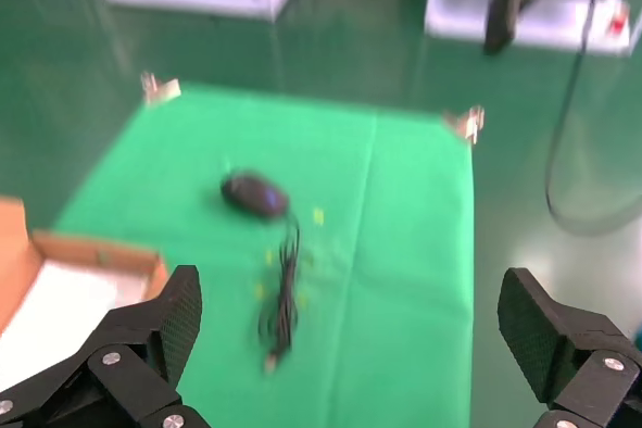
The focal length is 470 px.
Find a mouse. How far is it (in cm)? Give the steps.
Location: (254, 192)
Opposite edges: (223, 179), (287, 210)
Apparent size = sqrt((287 - 223)^2 + (210 - 179)^2) = 71 px
Physical size ≈ 10.5 cm
Distance = focal length * physical size / apparent size = 470 * 10.5 / 71 = 69.5 cm
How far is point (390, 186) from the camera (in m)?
0.73
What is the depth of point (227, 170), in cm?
74.4
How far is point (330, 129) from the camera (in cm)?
81.7
